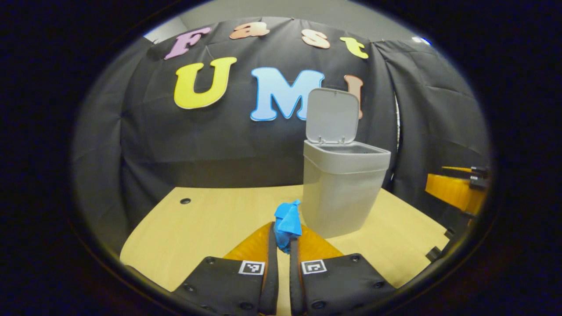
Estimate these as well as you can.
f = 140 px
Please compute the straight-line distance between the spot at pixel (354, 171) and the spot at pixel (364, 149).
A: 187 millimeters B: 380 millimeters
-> A
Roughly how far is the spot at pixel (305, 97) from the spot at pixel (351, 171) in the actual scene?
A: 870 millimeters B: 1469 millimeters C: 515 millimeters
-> C
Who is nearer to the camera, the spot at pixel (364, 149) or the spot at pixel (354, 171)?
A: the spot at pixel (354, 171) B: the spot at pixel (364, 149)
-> A
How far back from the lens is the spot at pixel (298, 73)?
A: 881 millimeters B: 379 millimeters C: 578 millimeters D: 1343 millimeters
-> C
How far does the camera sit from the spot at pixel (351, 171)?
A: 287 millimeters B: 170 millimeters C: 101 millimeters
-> A
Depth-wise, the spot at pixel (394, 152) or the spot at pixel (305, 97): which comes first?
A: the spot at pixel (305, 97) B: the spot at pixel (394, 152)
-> A
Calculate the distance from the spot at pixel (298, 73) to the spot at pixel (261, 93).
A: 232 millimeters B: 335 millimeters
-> A
